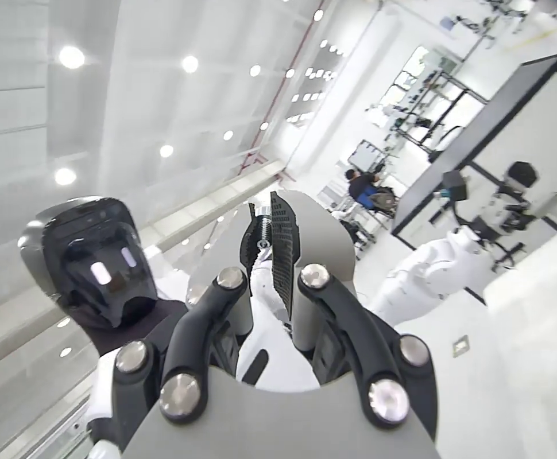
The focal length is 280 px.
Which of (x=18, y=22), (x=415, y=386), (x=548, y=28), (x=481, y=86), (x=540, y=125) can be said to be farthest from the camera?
(x=481, y=86)

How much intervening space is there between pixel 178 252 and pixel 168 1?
4.732 metres

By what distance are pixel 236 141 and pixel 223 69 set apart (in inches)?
71.76

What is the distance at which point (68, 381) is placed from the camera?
17.384 ft

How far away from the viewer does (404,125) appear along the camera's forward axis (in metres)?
3.330

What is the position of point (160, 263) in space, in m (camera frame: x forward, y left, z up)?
(5.574, 2.396, -0.669)

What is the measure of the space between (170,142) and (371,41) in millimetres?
4834

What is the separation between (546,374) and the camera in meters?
0.429

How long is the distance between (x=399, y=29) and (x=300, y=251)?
7.304 metres

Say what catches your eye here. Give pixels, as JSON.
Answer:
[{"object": "small threaded bolt", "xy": [262, 227]}]

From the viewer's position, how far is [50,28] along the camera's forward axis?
8.662 ft

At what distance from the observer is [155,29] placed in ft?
10.982

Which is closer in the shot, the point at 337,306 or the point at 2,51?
the point at 337,306

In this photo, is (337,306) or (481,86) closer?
(337,306)

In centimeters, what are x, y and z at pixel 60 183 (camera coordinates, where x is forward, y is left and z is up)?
(392.6, 315.8, 66.0)

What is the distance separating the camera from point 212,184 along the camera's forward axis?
6.687 meters

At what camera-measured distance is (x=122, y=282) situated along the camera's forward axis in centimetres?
46.6

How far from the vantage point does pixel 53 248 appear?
40.2 centimetres
